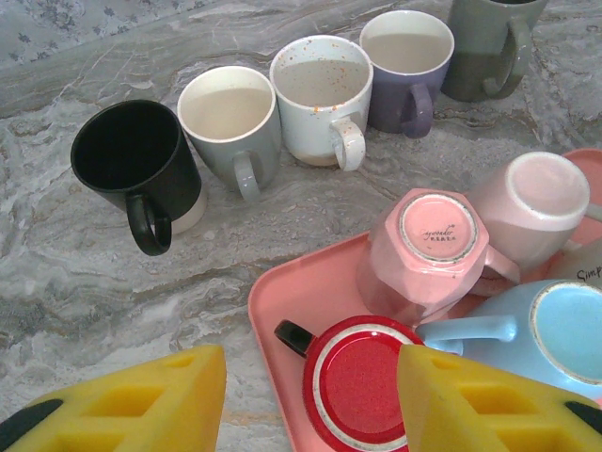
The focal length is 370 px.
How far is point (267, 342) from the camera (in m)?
0.308
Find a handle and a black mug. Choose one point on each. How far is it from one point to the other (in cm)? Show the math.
Handle: pixel (153, 244), depth ≈ 28.0 cm
Black mug: pixel (130, 153), depth ≈ 32.7 cm
Offset across the image ≈ 8.9 cm
Depth offset = 32.7 - 28.0 = 4.7 cm
Total distance = sqrt(offset across the image^2 + depth offset^2) = sqrt(8.9^2 + 4.7^2) = 10.1 cm
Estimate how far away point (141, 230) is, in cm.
27.2
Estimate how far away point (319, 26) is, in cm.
48.1
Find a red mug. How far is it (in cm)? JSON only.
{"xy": [350, 372], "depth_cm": 21.8}
